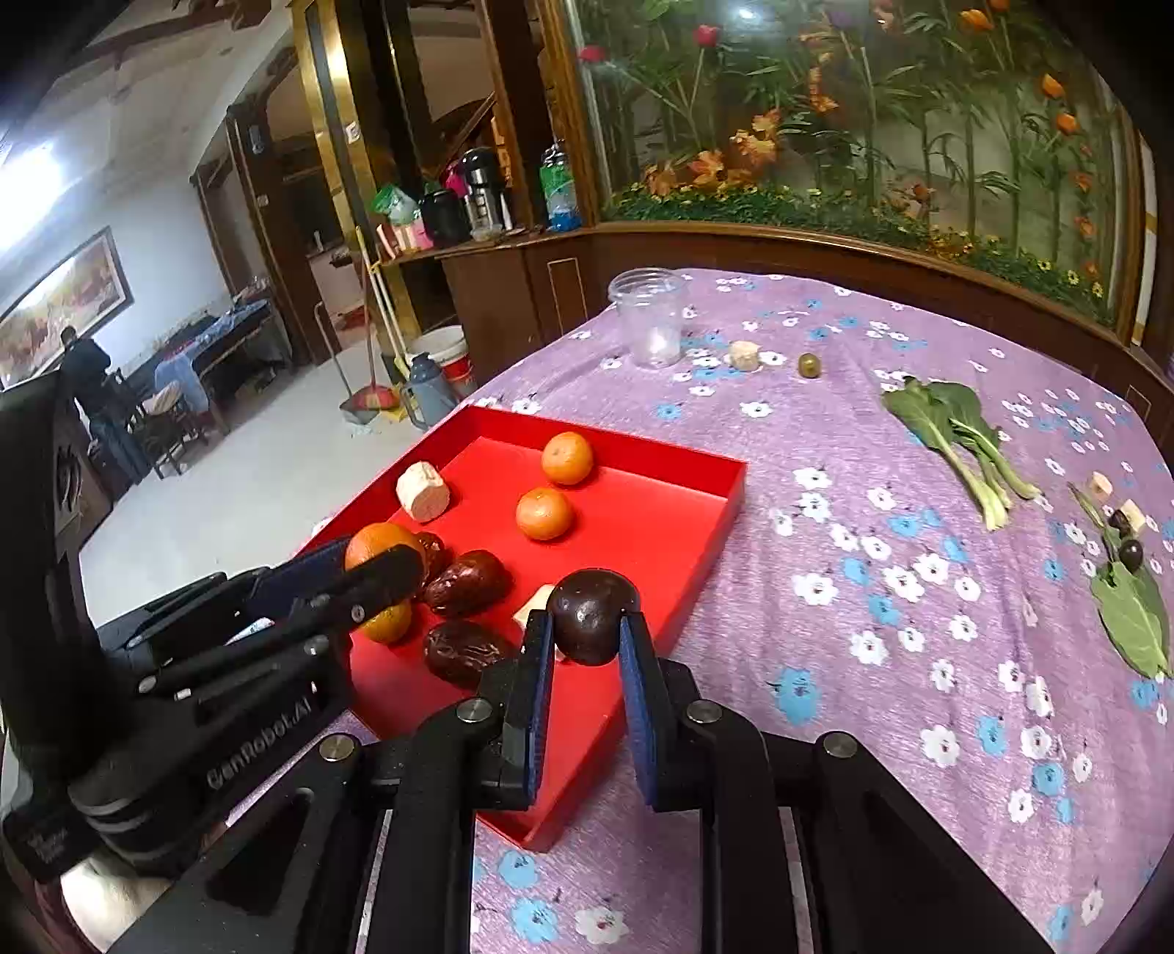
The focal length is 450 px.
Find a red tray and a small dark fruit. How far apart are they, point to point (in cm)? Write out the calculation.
Red tray: at (658, 508), depth ≈ 28.6 cm
Small dark fruit: at (588, 601), depth ≈ 11.9 cm
Difference across the image ≈ 5.4 cm
Depth difference = 28.6 - 11.9 = 16.7 cm
Straight-line distance = √(difference across the image² + depth difference²) = √(5.4² + 16.7²) = 17.6 cm
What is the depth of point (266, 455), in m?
2.14
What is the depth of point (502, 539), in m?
0.29
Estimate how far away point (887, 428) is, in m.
0.30
